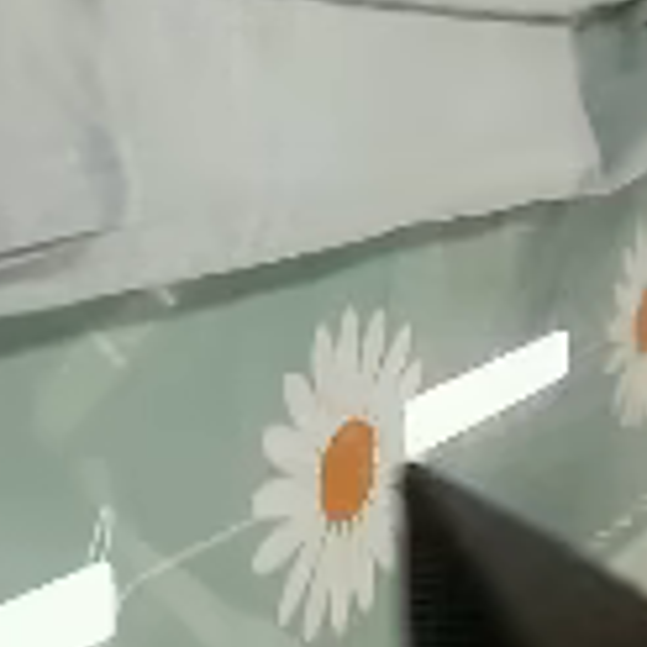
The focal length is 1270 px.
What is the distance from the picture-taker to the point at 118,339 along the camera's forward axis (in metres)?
0.354

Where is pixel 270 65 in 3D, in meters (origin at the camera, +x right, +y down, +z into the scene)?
(-0.017, -0.081, 0.398)

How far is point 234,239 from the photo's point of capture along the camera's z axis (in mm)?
395

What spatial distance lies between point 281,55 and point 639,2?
31.7 cm

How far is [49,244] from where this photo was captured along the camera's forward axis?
12.82 inches

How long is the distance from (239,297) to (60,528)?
9.8 centimetres

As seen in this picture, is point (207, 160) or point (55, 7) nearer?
point (55, 7)

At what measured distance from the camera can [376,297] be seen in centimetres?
47.4

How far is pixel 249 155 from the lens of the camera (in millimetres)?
396

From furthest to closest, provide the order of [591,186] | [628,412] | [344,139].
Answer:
[628,412], [591,186], [344,139]

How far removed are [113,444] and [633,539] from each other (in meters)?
0.482

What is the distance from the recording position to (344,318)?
45.7 cm

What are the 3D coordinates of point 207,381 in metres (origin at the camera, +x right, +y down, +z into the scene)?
(-0.036, 0.018, 0.392)

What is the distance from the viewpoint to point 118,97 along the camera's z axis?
13.41 inches

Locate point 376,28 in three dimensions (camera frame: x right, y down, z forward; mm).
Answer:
(18, -104, 448)

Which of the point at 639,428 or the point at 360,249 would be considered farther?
the point at 639,428

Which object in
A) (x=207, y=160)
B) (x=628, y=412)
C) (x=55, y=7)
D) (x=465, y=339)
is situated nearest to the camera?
(x=55, y=7)

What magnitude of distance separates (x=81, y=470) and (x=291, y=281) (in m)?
0.111

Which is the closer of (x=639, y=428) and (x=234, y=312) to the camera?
(x=234, y=312)

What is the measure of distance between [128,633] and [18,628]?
0.159 feet

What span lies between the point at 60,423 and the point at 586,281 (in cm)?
37.4

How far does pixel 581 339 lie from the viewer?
65.5cm

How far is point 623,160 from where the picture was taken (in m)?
0.664
